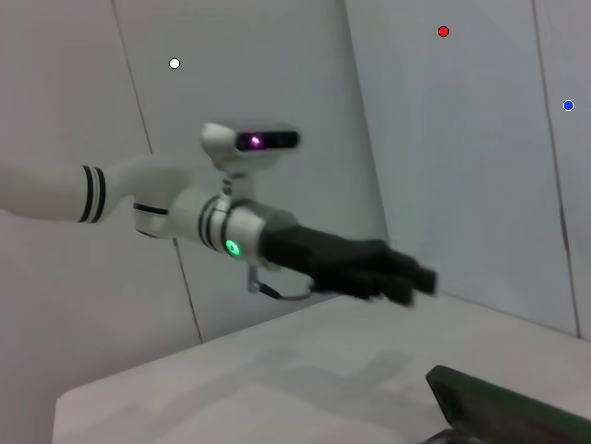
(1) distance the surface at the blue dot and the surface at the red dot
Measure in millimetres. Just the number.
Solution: 228
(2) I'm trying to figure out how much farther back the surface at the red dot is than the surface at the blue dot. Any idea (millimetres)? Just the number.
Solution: 160
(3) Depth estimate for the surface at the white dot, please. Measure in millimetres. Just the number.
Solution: 880
